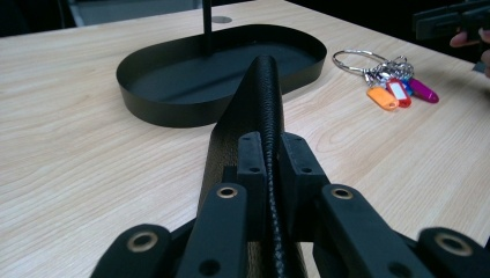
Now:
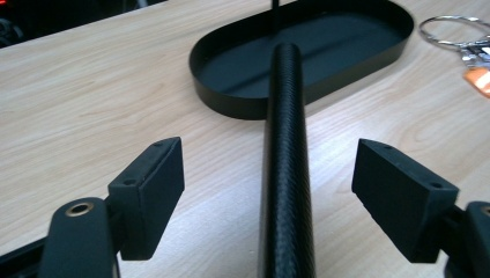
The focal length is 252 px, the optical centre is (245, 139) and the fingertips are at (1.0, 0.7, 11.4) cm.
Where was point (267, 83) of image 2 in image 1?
[199, 95]
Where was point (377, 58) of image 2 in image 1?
[298, 75]
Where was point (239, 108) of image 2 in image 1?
[169, 115]
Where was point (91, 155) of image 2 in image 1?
out of view
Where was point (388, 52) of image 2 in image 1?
[306, 71]
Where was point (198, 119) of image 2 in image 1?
[123, 128]
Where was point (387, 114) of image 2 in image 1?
[307, 121]
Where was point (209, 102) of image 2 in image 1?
[137, 112]
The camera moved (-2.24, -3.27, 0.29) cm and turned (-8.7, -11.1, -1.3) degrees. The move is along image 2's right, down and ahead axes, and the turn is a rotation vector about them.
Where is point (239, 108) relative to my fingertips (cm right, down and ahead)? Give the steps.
Same point in image 1: (169, 115)
Lens distortion: small
With the camera's turn undone = (169, 115) rotated by (8.7, 11.1, 1.3) degrees = (220, 76)
Shift in y = 76 - 108 = -32 px
Pixels from centre = 76 - 139 = -63 px
Depth = (focal length × move down - pixels from centre × move ahead) / shift = (252 × (-3.27) - (-63) × 0.29) / (-32) = (-824.04 - (-18.27)) / (-32) = -805.77 / (-32) = 25.2 cm
Right of the camera = (x - centre x) × depth / focal length = (239 - 245) × 25.2 / 252 = -0.6 cm
Down from the camera = (y - centre y) × depth / focal length = (108 - 139) × 25.2 / 252 = -3.1 cm
Offset = (right, down, depth) - fingertips = (-0.6, -3.1, 25.2) - (1.0, 0.7, 11.4) = (-1.6, -3.8, 13.8) cm
Would closing now pinch that exact spot? no
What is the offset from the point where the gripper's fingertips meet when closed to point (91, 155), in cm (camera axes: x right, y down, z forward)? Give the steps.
Same point in image 1: out of view, so can't triangulate
Depth ≈ 24.3 cm
Right of the camera ≈ -15.0 cm
Down from the camera ≈ 1.6 cm
Offset = (right, down, depth) - fingertips = (-15.0, 1.6, 24.3) - (1.0, 0.7, 11.4) = (-16.0, 0.9, 12.9) cm
Would closing now pinch that exact spot? no
